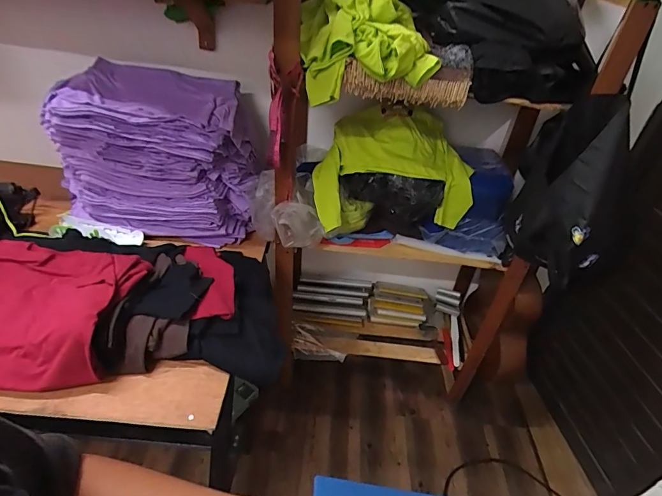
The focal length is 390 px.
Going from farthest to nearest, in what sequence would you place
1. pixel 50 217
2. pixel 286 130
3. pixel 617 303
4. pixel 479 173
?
pixel 617 303 > pixel 50 217 > pixel 479 173 > pixel 286 130

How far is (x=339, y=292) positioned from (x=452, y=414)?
712 mm

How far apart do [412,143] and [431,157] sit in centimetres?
6.6

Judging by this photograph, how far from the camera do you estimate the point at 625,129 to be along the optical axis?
3.000 ft

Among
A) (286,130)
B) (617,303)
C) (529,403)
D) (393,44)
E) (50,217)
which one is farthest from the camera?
(529,403)

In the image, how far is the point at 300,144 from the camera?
1327 millimetres

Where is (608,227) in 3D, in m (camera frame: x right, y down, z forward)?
(1.007, -0.073, 1.436)

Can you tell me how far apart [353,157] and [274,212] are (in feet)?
0.883

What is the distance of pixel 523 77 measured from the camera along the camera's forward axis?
907 millimetres

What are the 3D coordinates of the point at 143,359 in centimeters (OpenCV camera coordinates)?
(-40.3, 24.0, 84.7)

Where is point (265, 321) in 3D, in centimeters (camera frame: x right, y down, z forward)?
(-16.0, 18.0, 96.4)

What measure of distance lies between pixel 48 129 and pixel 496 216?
4.213ft

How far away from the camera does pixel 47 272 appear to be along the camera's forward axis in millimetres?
972

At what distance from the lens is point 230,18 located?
1051mm

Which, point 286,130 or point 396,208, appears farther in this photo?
point 396,208

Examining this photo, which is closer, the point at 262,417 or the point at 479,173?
the point at 479,173

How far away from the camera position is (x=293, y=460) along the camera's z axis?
149.6 cm

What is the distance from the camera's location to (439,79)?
0.902 metres

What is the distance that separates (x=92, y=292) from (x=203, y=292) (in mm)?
224

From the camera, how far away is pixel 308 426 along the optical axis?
1609mm

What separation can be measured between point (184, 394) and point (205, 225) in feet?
1.658

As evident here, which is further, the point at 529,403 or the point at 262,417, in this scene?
the point at 529,403

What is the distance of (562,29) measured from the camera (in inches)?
35.52
